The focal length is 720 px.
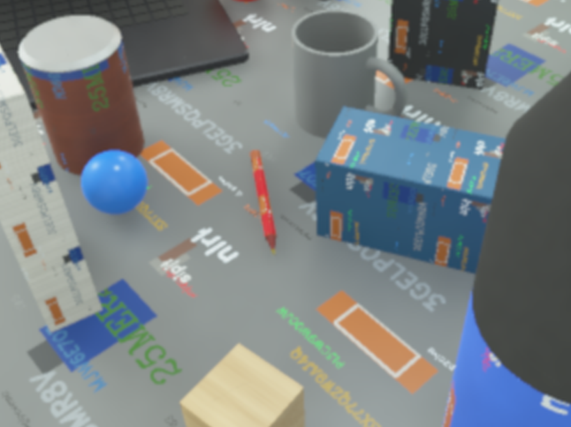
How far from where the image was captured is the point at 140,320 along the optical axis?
1.597 ft

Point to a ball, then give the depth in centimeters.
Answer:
(114, 182), 52.5 centimeters

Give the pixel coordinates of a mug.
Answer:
(338, 73)

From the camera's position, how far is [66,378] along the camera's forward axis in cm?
45.8

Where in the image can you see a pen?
(264, 200)

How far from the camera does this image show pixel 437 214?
1.554 ft

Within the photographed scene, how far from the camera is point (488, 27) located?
607mm

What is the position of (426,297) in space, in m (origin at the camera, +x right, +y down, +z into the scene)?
(0.097, 0.057, 0.489)

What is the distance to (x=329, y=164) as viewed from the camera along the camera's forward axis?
0.48 metres

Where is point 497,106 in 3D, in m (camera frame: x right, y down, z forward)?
(0.191, -0.096, 0.635)

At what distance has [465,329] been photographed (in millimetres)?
304

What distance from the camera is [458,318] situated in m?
0.47

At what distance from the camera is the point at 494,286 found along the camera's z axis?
0.26 meters
